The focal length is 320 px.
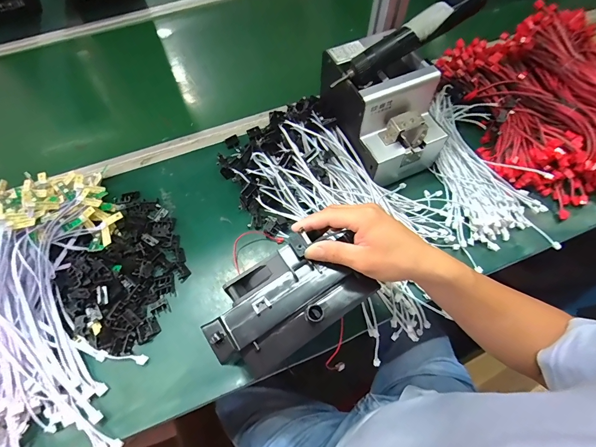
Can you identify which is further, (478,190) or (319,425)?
(319,425)

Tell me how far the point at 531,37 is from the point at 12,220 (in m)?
0.853

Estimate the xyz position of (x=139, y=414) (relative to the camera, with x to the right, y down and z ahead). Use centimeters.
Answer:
(-19.5, 23.5, 39.2)

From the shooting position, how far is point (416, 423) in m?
0.386

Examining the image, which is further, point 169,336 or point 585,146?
point 585,146

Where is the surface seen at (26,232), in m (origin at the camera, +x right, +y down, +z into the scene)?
(-0.383, 0.012, 0.448)

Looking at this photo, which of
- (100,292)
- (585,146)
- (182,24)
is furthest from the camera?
(182,24)

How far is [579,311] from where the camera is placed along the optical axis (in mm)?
947

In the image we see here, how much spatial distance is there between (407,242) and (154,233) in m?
0.376

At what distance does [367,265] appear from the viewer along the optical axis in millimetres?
302

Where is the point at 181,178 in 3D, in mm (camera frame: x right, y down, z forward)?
(-197, -77, 542)

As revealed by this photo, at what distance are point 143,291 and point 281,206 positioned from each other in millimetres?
231

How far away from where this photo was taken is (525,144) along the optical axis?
0.511 m

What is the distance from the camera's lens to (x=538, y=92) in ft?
1.753

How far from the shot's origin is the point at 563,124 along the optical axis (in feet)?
1.672

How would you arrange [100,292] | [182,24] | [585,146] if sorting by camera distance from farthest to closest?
1. [182,24]
2. [585,146]
3. [100,292]

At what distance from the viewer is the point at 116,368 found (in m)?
0.411

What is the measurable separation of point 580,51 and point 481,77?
0.152 m

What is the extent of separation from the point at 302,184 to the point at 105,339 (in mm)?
345

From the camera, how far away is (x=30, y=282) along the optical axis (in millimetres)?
428

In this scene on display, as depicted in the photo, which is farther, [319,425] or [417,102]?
[319,425]

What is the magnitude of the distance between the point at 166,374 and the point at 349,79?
1.539 feet

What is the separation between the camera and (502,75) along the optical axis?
560 millimetres
